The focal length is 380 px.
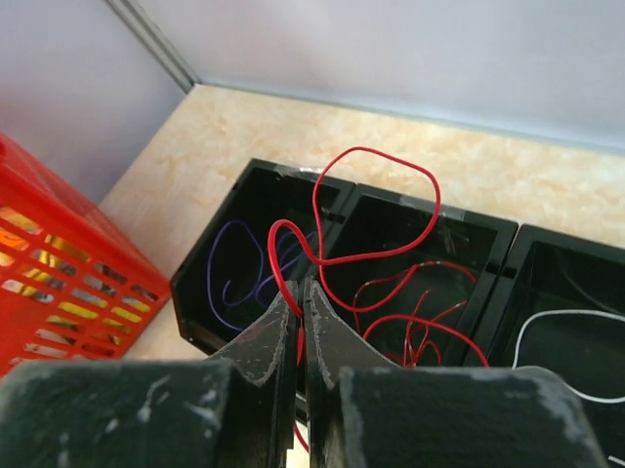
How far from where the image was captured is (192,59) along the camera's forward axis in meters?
0.624

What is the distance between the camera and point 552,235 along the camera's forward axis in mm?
222

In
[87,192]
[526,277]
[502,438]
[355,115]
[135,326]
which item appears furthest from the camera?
[87,192]

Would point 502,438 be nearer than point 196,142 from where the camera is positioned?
Yes

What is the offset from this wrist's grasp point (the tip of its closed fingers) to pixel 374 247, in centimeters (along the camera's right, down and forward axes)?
(5.8, -1.1, 18.6)

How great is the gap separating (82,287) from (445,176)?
1.144 ft

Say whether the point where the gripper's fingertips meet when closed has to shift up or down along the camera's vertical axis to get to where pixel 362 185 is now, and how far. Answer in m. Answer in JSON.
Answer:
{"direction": "up", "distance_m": 0.060}

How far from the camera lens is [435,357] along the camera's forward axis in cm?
28.7

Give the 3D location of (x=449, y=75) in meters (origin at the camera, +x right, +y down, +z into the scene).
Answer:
(0.131, -0.154, 0.361)

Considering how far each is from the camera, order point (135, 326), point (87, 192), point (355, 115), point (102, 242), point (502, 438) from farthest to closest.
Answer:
1. point (87, 192)
2. point (355, 115)
3. point (135, 326)
4. point (102, 242)
5. point (502, 438)

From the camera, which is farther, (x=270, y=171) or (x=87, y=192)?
(x=87, y=192)

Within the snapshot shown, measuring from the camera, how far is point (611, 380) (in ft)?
0.788

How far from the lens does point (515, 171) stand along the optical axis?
339 millimetres

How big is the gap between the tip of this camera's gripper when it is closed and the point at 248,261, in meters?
0.249

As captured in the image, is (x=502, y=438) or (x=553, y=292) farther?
(x=553, y=292)

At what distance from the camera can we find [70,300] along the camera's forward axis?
33.5cm

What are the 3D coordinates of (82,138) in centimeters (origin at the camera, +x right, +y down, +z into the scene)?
(-36.1, -15.5, 59.5)

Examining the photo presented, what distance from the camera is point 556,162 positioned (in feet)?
1.076

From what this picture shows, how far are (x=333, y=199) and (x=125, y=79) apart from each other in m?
0.483

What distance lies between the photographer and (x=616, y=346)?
247mm

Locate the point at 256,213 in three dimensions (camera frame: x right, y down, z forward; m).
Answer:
(-0.055, -0.024, 0.381)

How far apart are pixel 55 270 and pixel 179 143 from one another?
0.319 meters

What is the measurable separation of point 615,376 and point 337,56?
0.382 metres

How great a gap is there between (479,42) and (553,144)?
0.112m

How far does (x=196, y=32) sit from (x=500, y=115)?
0.428 metres

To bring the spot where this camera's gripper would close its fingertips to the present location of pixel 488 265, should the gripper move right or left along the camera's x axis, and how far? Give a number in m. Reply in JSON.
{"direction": "right", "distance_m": 0.110}

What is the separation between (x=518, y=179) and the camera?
33.4 centimetres
